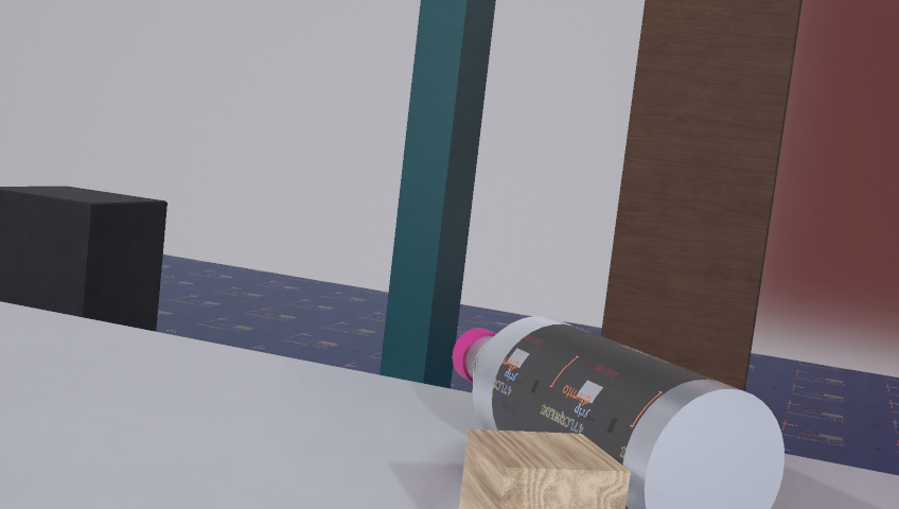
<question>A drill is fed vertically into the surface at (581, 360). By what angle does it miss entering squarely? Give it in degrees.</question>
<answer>35</answer>
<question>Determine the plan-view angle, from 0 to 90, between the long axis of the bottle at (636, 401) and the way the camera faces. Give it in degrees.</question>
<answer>26</answer>
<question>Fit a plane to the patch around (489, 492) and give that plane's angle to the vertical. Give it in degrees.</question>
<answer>0</answer>
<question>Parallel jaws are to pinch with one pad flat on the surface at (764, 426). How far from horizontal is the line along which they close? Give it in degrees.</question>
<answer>0</answer>
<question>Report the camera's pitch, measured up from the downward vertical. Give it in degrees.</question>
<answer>84</answer>
